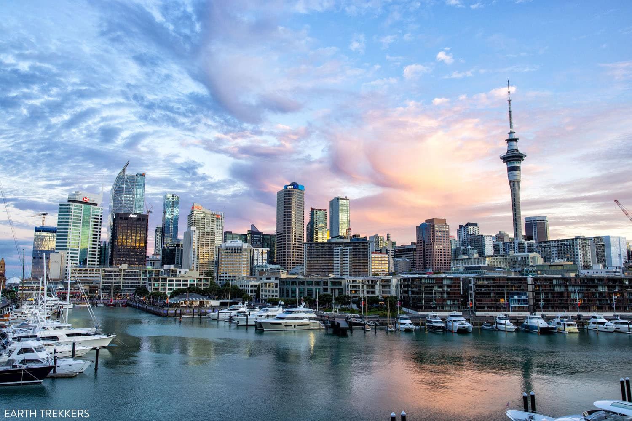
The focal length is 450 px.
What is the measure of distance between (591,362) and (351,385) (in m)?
34.3

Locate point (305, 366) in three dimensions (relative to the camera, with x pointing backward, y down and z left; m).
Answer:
(-54.16, 18.60, 1.28)

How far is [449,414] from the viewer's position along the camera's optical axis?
36.0 metres

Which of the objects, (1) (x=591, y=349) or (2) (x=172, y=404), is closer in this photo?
(2) (x=172, y=404)

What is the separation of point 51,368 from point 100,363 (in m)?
10.00

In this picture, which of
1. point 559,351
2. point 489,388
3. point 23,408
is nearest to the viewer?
point 23,408

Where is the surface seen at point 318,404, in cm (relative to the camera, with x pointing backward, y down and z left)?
(-3856, 1655, -23)

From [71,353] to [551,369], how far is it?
185 ft

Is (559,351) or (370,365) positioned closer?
(370,365)

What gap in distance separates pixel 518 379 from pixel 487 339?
1280 inches

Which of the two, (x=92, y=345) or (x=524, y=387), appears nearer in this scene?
(x=524, y=387)

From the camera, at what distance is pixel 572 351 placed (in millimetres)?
65875

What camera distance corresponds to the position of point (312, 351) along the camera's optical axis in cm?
6469

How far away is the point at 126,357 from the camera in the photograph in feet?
189

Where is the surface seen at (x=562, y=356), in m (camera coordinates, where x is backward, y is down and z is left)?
(-61.53, 19.88, -33.44)

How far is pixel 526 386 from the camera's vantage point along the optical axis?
4466cm

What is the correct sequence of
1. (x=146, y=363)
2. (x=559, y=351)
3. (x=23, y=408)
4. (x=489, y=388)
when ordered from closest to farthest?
(x=23, y=408)
(x=489, y=388)
(x=146, y=363)
(x=559, y=351)

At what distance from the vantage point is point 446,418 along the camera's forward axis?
3506 centimetres

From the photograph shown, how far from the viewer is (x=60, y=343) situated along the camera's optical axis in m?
55.1

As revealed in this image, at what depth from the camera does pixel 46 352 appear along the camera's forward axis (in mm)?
45438

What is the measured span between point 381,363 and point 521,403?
65.3 ft

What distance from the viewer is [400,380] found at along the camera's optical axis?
47000mm

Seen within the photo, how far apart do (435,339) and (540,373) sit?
28.0 meters
